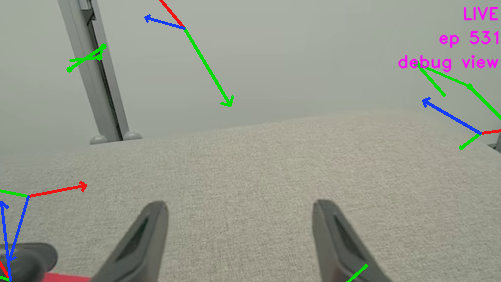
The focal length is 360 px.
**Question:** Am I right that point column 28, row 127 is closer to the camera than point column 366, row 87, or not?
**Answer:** yep

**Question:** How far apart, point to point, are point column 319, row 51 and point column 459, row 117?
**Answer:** 16.9 in

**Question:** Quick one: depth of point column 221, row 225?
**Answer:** 10.9 in

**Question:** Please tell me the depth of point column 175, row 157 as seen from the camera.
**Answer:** 15.5 in

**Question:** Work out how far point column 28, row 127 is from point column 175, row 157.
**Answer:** 21.0 in

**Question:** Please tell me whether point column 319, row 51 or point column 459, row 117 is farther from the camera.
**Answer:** point column 459, row 117

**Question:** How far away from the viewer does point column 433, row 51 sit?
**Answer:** 33.8 in

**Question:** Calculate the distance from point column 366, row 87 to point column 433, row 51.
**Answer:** 6.6 in

